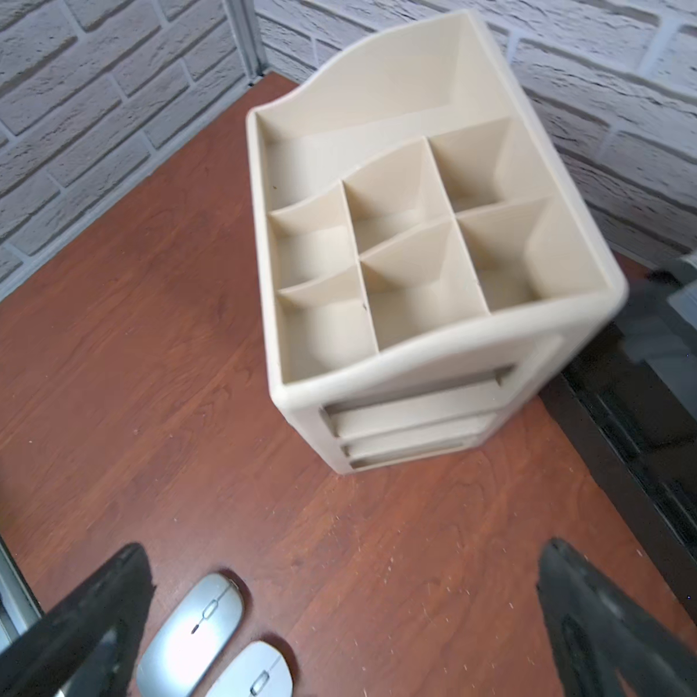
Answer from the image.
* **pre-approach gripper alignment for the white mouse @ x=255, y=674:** Left 87 mm, down 308 mm
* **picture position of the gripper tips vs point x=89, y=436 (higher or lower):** Lower
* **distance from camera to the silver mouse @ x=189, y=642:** 364 mm
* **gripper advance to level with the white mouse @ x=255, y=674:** 124 mm
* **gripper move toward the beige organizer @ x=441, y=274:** Right 52 mm, up 19 mm, forward 166 mm
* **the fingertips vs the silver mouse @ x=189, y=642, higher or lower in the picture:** Higher
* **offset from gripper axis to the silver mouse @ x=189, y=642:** Left 153 mm, down 306 mm
